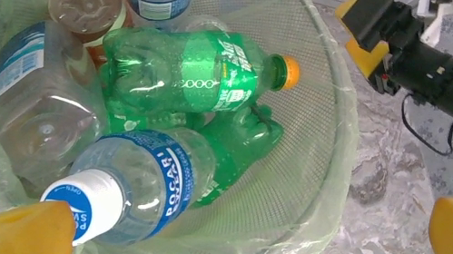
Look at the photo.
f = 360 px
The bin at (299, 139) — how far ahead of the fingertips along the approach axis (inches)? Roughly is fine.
7 inches from the fingertips.
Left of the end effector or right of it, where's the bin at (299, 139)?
From what I can see, right.
